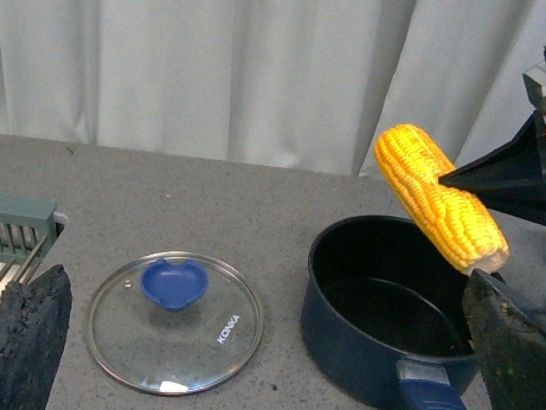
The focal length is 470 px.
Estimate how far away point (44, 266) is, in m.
0.513
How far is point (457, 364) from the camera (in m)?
0.334
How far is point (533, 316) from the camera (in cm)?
8.0
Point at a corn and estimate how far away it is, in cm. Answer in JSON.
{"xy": [453, 218], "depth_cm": 29.9}
